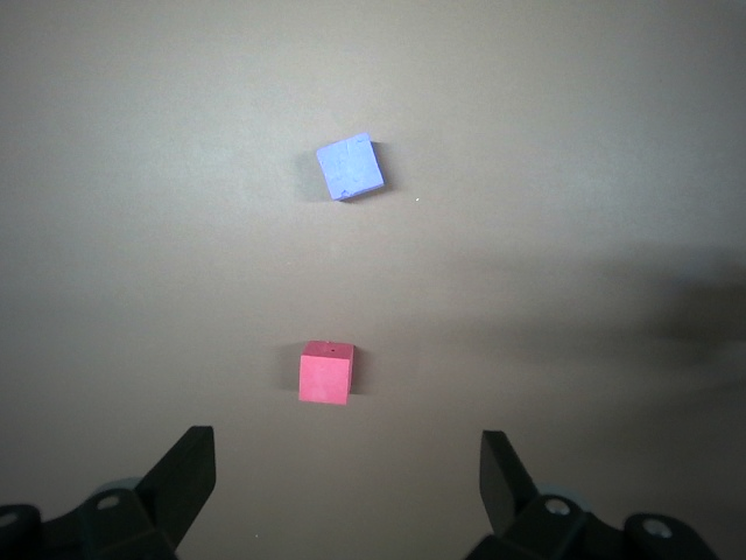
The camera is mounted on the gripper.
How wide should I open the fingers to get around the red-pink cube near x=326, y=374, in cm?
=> 6
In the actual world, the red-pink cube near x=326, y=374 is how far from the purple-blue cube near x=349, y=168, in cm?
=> 24
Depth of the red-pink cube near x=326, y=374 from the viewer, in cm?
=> 55
